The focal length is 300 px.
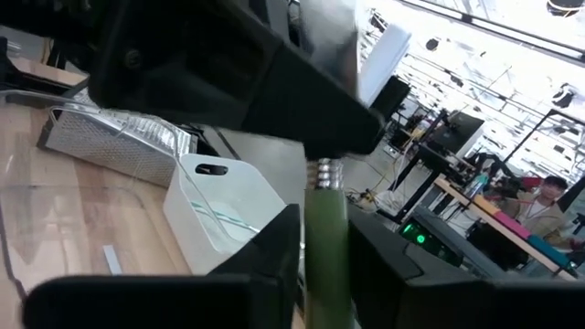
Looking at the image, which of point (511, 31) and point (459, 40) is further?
point (459, 40)

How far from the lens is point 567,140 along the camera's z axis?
132.69 inches

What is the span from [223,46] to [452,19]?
16.229 feet

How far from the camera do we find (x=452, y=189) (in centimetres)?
255.6

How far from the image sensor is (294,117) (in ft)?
0.272

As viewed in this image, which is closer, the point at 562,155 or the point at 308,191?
the point at 308,191

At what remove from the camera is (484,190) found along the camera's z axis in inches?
101.69

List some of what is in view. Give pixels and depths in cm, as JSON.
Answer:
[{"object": "green handle", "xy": [326, 265], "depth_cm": 8.4}, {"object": "white tub", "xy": [228, 197], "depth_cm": 47.9}]

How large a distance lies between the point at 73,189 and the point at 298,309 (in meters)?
0.318

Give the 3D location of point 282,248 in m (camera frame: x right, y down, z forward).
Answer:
(-0.003, 0.020, 0.071)

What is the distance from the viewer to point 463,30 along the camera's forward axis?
13.098 feet

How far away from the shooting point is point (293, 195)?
9.607 ft

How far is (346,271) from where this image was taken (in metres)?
0.085

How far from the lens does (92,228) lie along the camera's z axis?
325mm

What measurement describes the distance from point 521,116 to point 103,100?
456.4 centimetres

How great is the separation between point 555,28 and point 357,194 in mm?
2922

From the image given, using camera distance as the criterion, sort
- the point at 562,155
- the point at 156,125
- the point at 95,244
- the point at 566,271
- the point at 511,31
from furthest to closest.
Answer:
the point at 511,31, the point at 562,155, the point at 566,271, the point at 156,125, the point at 95,244

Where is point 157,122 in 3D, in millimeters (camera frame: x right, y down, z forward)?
(-215, -70, 470)
